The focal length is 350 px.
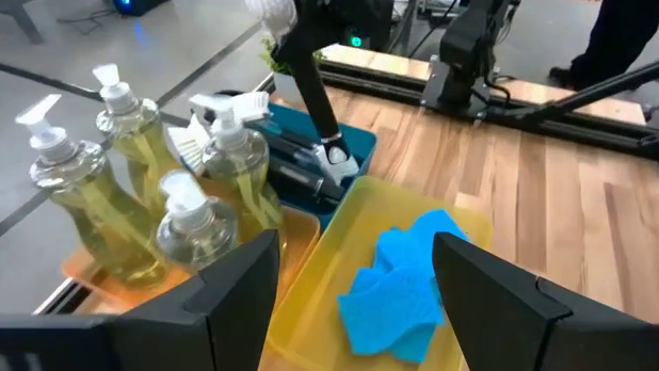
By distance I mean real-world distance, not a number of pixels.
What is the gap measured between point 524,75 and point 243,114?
229.5cm

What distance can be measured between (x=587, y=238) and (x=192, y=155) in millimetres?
582

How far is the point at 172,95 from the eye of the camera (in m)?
2.314

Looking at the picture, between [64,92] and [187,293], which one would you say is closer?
[187,293]

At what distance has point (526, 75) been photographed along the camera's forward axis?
7.393 ft

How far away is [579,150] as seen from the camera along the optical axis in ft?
2.063

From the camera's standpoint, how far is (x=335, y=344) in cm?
40.0

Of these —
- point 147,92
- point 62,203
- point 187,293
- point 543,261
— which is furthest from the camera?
point 147,92

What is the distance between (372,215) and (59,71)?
2.986 metres

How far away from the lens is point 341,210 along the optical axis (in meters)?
0.476

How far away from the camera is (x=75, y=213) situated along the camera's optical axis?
34.1 centimetres

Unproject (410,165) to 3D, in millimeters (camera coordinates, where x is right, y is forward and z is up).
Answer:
(140, 601, 34)

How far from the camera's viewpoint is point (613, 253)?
1.588ft

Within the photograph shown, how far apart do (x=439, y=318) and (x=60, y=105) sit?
274.1cm

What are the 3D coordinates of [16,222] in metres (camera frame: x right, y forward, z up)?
(-1.479, 1.622, -0.174)

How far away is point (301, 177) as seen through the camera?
492mm

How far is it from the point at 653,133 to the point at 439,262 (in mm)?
766

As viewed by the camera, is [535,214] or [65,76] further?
[65,76]

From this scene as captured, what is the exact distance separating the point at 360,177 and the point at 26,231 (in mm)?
1827

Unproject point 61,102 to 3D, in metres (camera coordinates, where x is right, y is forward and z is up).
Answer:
(-1.766, 2.267, 0.544)

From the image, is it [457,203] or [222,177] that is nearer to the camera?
[222,177]

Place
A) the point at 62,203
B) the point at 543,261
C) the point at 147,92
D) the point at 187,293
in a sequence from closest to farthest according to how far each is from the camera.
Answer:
the point at 187,293 → the point at 62,203 → the point at 543,261 → the point at 147,92

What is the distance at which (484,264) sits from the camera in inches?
3.18
